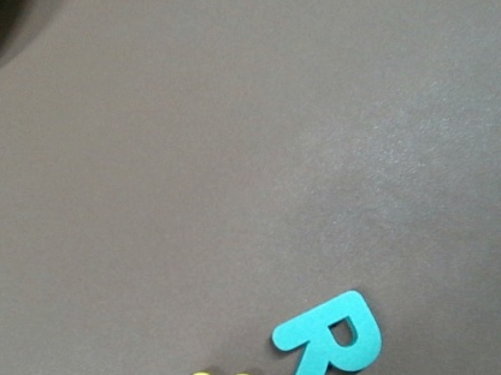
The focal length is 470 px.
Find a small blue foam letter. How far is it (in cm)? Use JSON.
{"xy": [308, 331], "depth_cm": 16.0}
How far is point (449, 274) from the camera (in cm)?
16.6
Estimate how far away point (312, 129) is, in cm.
18.0
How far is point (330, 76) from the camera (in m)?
0.184
